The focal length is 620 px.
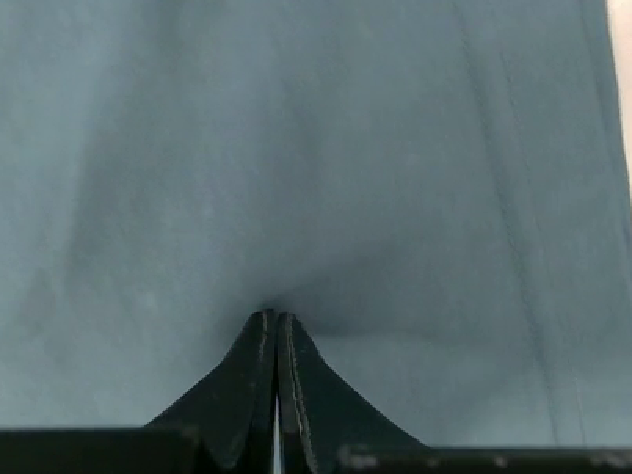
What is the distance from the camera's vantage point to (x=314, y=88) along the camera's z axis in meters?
0.131

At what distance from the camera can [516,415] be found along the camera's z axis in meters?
0.163

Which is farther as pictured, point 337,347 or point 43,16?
point 337,347

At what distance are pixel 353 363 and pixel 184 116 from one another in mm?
74

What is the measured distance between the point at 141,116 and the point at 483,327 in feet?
0.311

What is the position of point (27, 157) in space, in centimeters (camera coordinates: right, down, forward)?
(-6.7, -1.8, 13.9)

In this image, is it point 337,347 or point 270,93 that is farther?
point 337,347

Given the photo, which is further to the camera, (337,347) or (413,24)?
(337,347)

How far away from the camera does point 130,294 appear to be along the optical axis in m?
0.152

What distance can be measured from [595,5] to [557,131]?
2.5cm

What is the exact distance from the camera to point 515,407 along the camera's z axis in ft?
0.533

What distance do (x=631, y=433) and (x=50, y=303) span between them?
15.5cm

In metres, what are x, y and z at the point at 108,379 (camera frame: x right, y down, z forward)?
(-0.056, 0.038, 0.163)

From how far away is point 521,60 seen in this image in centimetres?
12.8

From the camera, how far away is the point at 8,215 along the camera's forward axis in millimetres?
145

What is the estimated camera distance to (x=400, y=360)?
0.158 metres

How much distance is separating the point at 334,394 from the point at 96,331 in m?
0.088

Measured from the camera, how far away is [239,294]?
0.151 meters

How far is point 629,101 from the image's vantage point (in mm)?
131

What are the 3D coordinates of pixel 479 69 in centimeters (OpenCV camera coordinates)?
(3.3, -3.4, 12.8)

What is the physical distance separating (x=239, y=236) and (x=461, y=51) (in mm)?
63
